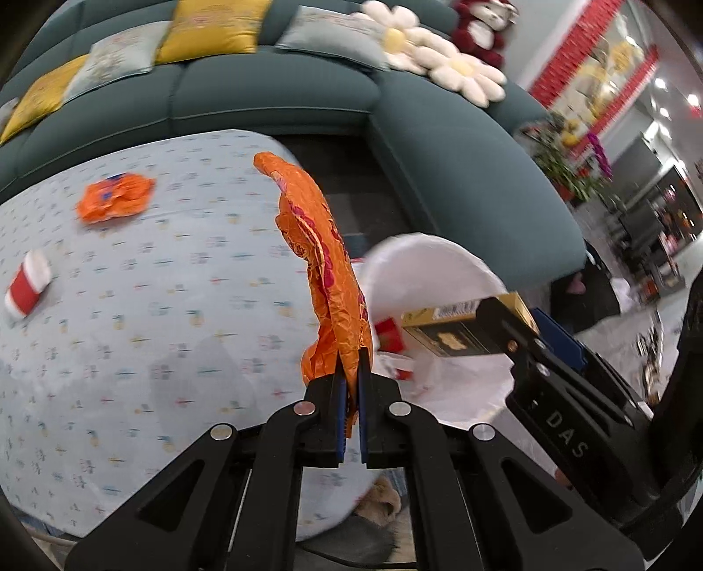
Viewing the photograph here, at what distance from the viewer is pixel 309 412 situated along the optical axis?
73mm

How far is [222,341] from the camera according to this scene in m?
0.24

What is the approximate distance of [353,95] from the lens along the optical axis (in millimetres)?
745

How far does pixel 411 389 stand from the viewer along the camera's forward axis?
45.6 centimetres

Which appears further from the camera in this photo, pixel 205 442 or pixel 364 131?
pixel 364 131

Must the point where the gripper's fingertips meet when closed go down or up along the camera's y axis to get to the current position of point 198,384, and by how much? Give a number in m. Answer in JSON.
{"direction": "down", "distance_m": 0.058}

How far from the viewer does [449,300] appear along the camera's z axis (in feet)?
1.39

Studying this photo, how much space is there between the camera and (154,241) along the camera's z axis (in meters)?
0.26

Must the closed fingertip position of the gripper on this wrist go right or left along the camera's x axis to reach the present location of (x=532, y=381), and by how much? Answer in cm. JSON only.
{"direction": "right", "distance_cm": 6.3}

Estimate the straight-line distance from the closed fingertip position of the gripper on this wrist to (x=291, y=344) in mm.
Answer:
142

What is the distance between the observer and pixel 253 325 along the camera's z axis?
0.26 m

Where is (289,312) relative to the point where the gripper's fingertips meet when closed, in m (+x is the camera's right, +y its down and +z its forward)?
(-0.064, -0.007, 0.142)

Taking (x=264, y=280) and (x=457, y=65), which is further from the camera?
(x=457, y=65)

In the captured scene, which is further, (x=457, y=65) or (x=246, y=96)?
(x=457, y=65)

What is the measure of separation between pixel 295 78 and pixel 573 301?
56.91 inches

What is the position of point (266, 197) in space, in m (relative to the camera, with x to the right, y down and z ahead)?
(-0.114, -0.116, 0.333)

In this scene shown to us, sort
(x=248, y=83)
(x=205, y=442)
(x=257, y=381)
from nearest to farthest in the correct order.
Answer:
(x=205, y=442) < (x=257, y=381) < (x=248, y=83)

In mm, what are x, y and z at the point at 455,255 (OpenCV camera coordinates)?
(146, -43, 361)

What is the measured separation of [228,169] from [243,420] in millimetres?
329

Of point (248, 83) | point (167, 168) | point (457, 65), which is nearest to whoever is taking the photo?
point (167, 168)

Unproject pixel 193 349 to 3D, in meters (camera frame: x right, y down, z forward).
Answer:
(-0.154, 0.062, 0.225)

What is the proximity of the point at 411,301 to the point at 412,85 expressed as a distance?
2.993ft

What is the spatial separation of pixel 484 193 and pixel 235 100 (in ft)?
2.44

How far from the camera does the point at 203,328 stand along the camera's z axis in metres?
0.24

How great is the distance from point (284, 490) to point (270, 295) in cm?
24.4

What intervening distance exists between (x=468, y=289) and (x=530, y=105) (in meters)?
1.34

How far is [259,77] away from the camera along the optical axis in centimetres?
61.0
